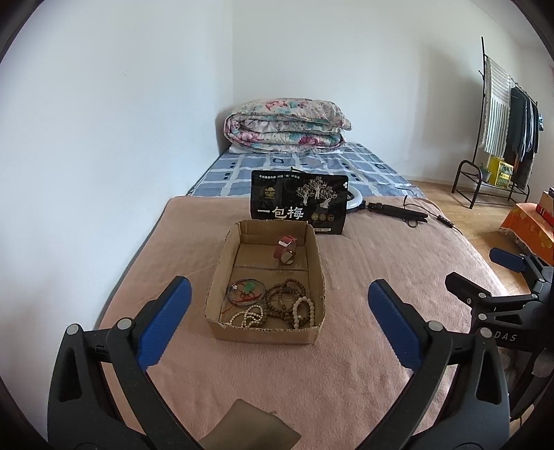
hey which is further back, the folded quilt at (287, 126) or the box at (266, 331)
the folded quilt
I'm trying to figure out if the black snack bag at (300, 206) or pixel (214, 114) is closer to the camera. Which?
the black snack bag at (300, 206)
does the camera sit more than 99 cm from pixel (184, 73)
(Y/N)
N
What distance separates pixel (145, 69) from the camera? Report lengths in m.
0.383 m
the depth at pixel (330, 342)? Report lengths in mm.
287 mm
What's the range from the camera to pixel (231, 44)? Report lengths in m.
1.167 m
